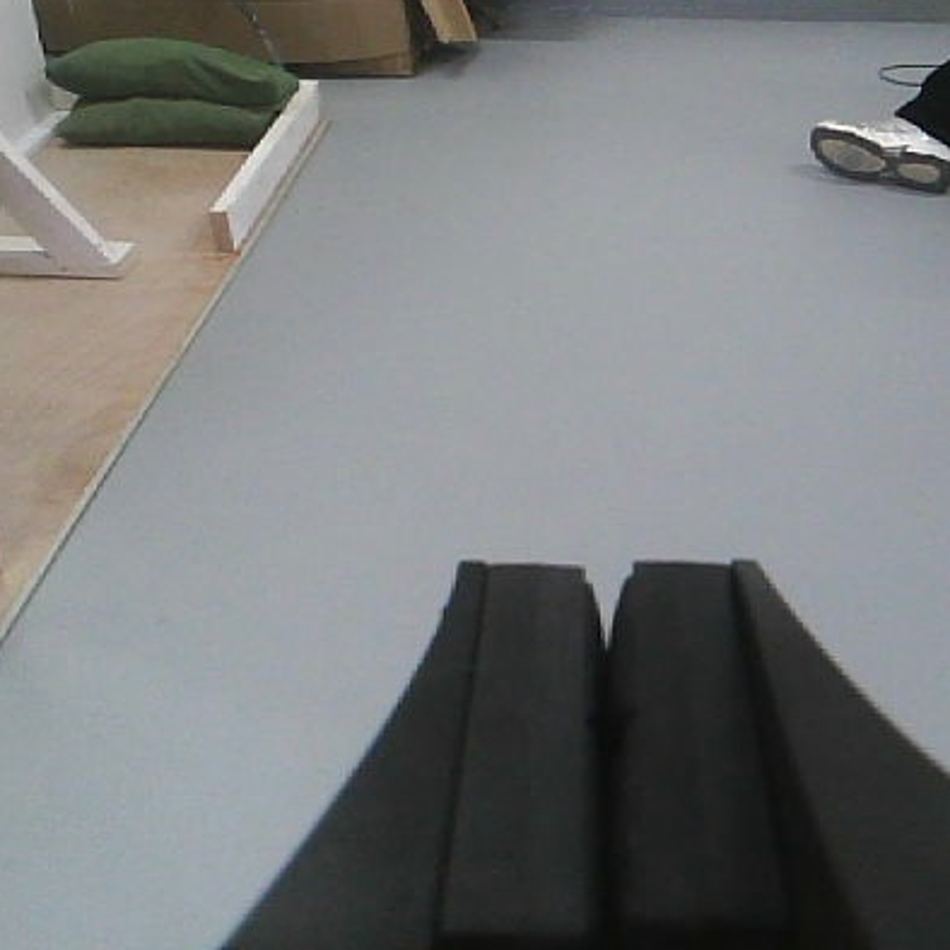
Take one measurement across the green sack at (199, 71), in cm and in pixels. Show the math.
True span ≈ 47.5 cm
Opposite edges: (49, 65), (292, 76)
Span in pixels = √((292 − 49)² + (76 − 65)²) = 243 px
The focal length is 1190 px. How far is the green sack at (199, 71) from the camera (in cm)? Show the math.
Distance from the camera = focal length × true span / span in pixels = 1190 × 47.5 / 243 = 232.6 cm
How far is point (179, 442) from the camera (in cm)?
163.8
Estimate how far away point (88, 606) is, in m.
1.367
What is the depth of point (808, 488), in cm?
158.1
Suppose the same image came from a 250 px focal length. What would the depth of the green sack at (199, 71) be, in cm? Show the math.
Distance from the camera = focal length × true span / span in pixels = 250 × 47.5 / 243 = 48.9 cm
